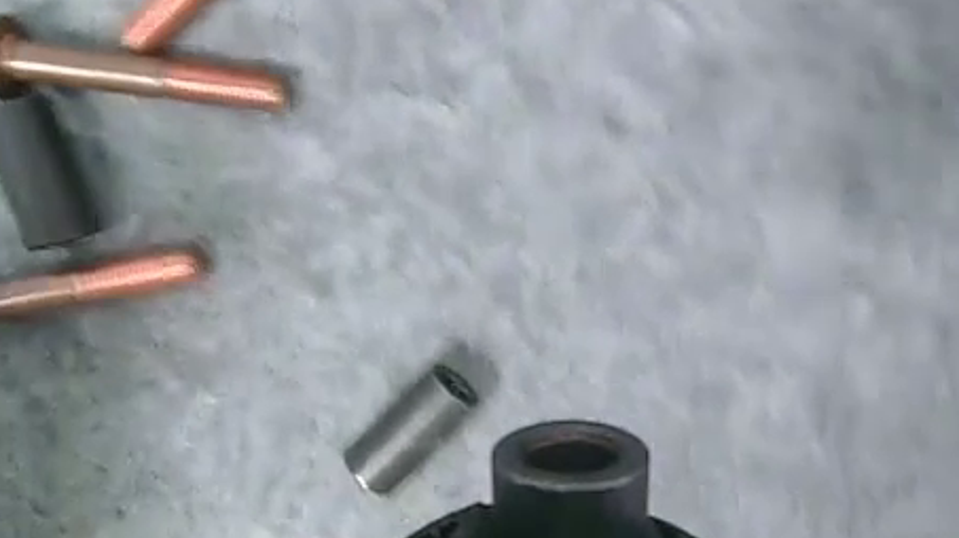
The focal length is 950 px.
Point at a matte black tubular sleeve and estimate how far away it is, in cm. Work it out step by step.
Location: (32, 155)
Edges: (10, 100), (66, 242)
Size in pixels = √((66 − 10)² + (242 − 100)²) = 153 px
Physical size ≈ 3.5 cm
Depth = focal length × physical size / size in pixels = 950 × 3.5 / 153 = 21.7 cm
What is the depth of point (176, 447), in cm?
25.9
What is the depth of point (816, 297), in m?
0.249
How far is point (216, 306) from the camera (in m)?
0.251
